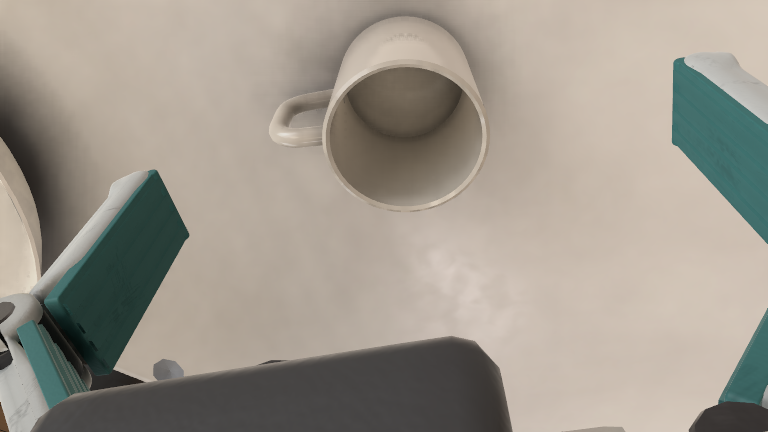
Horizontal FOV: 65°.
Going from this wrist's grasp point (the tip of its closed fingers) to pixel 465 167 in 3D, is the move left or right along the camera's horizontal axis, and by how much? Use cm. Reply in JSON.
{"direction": "right", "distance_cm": 4.0}

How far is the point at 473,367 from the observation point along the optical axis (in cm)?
3.5

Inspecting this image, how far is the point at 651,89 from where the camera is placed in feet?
1.324

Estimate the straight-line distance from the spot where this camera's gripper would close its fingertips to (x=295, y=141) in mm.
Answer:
176

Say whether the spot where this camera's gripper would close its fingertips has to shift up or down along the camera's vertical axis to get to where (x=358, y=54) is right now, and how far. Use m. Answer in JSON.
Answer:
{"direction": "up", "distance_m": 0.073}

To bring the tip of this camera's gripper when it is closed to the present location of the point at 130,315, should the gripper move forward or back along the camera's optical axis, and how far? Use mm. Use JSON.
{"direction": "back", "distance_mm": 21}

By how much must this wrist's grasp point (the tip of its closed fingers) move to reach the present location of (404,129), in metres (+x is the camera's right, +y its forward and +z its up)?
(0.008, 0.244, 0.042)

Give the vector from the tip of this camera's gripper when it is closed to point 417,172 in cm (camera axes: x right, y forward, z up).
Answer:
(1.4, 20.4, 1.0)

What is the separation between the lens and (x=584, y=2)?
1.228ft

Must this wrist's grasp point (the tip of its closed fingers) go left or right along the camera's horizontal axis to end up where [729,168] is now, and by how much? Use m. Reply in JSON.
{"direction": "right", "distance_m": 0.070}

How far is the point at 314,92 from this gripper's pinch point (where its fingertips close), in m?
0.229

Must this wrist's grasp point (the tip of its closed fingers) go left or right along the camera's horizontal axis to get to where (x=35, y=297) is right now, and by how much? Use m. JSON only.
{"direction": "left", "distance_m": 0.084}

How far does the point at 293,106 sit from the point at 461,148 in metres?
0.108

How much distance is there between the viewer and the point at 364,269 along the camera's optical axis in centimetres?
49.0

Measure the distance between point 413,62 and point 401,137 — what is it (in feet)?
0.399

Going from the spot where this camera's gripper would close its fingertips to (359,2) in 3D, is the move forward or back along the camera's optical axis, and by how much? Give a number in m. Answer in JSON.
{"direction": "forward", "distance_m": 0.205}

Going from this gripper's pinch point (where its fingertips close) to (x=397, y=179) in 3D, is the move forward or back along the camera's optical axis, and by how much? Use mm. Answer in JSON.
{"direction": "forward", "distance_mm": 198}

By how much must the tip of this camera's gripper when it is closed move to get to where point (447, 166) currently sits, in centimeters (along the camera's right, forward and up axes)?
(3.2, 19.3, 1.2)

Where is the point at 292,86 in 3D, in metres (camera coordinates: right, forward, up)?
(-0.062, 0.407, 0.088)
